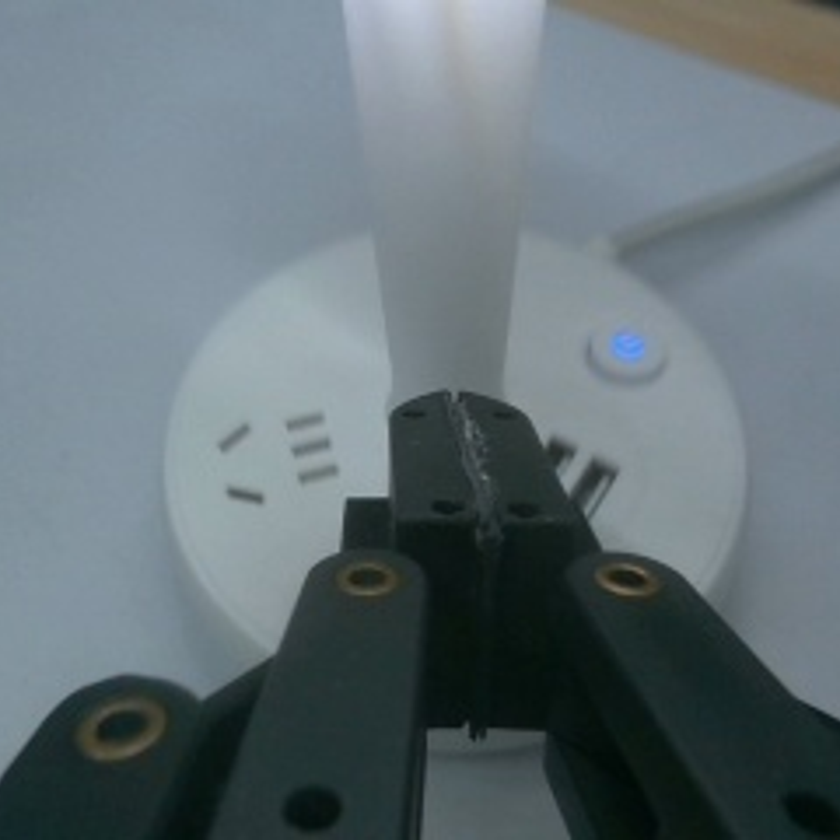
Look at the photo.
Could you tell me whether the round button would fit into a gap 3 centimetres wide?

yes

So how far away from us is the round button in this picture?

Measured from the camera, the round button is 15.7 centimetres away.

